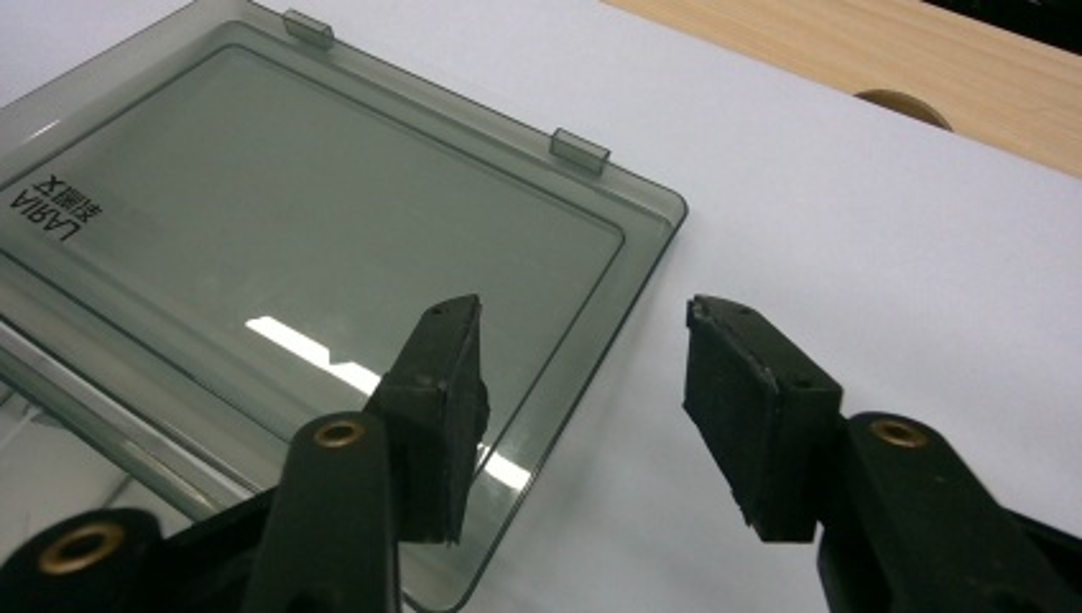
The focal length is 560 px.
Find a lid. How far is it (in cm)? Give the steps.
Pixel: (261, 195)
Edges: (189, 511), (386, 65)
Apparent size = √((386 - 189)² + (511 - 65)²) = 488 px
True size ≈ 16.2 cm
Depth = focal length · true size / apparent size = 560 · 16.2 / 488 = 18.6 cm
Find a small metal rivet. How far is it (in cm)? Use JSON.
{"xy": [93, 542], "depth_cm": 5.0}
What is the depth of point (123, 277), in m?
0.174
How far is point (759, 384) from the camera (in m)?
0.075
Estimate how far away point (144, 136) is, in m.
0.195
